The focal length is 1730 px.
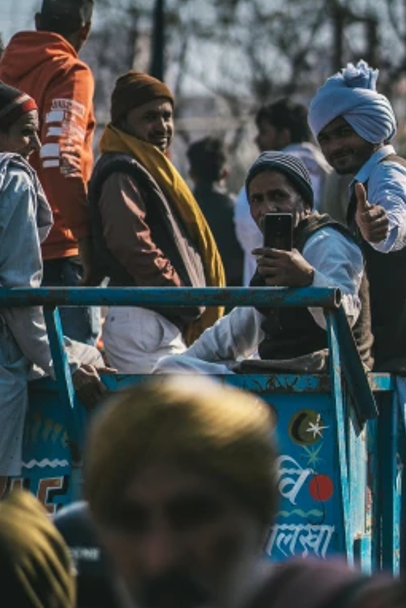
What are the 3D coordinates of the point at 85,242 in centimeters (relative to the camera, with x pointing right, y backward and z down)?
(-46, -676, -24)

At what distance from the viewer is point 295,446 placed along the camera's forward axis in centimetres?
525

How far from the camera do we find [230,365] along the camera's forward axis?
19.0 ft

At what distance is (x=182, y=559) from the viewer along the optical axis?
6.21 ft

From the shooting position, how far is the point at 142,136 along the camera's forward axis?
6.74 meters

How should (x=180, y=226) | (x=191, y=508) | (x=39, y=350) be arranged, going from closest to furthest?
1. (x=191, y=508)
2. (x=39, y=350)
3. (x=180, y=226)

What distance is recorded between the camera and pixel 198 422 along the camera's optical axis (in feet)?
6.25

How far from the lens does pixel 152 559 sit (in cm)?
190

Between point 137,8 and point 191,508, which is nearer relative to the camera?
point 191,508

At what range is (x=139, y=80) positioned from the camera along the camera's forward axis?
680cm

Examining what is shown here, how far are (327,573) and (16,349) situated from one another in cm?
362

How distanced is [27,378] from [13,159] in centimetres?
75

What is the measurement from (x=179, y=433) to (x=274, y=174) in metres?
4.09

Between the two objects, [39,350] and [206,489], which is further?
[39,350]

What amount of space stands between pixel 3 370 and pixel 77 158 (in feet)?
5.57

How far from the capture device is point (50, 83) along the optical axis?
706 centimetres

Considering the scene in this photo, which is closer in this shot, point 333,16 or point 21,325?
point 21,325

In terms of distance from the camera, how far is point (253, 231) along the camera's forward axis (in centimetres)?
869

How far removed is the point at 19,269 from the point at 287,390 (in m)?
1.00

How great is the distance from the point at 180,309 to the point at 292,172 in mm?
803

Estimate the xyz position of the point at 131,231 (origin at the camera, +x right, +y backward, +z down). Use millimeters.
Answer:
(-264, -6398, -267)

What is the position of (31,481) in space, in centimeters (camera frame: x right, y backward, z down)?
(-54, -550, 55)

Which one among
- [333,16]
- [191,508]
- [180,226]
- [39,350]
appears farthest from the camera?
[333,16]
